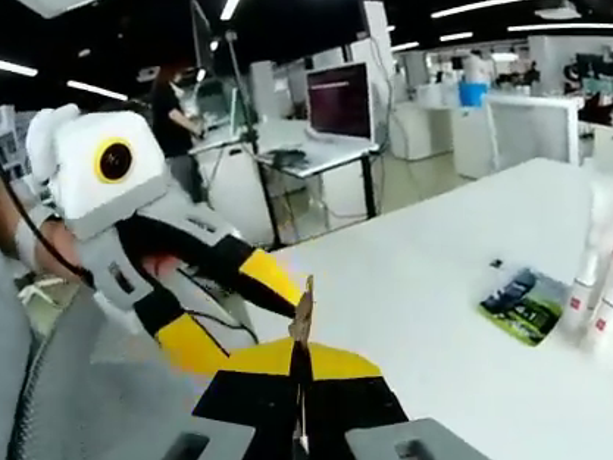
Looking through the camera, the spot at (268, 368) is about 0.088 meters away.
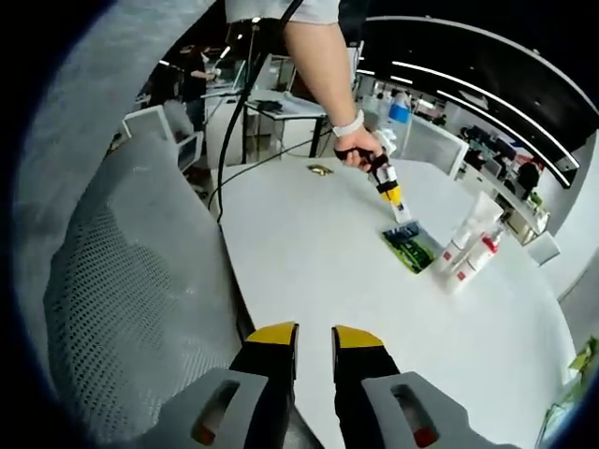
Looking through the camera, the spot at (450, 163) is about 0.952 meters away.
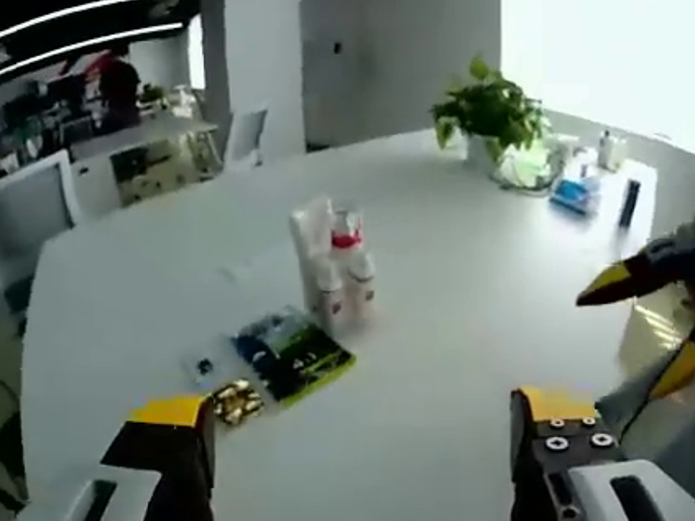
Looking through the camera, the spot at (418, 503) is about 0.269 meters away.
